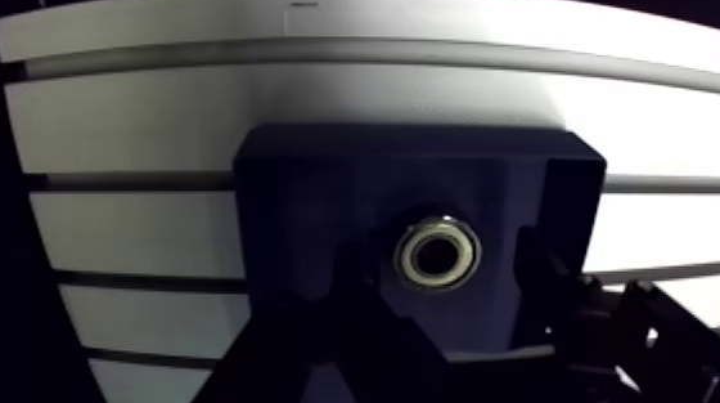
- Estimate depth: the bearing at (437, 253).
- 185 millimetres
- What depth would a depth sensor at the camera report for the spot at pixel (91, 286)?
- 209 millimetres
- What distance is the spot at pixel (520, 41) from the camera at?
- 166 millimetres
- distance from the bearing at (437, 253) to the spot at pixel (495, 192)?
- 32 millimetres
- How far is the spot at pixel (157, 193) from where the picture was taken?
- 189 millimetres
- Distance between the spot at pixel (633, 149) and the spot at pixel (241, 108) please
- 160 millimetres
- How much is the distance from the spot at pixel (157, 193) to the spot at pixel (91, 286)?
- 67 millimetres
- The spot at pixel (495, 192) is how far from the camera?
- 185 millimetres
